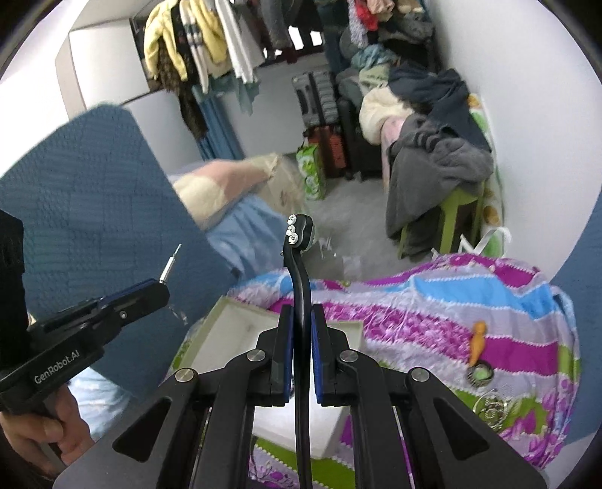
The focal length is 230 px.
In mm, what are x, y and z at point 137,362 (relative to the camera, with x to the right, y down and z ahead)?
(-277, 191, 292)

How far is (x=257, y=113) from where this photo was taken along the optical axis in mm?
2056

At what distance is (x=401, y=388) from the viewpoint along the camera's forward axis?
0.064 m

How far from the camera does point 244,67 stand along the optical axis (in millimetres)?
892

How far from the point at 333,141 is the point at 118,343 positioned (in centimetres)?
164.5

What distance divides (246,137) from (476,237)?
2.362 m

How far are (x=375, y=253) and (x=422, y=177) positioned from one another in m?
0.525

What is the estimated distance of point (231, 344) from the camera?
15.58 inches

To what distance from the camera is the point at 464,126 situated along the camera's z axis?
0.624m

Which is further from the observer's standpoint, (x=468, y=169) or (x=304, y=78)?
(x=304, y=78)

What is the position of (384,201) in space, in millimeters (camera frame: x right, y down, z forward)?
(541, -313, 1368)

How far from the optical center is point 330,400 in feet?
0.214

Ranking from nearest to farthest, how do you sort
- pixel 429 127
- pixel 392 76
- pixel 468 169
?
pixel 468 169, pixel 429 127, pixel 392 76

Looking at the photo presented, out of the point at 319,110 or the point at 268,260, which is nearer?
the point at 268,260

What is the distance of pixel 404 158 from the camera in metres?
0.701

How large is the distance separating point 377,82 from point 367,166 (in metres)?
0.615

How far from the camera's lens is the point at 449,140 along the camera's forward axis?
567mm
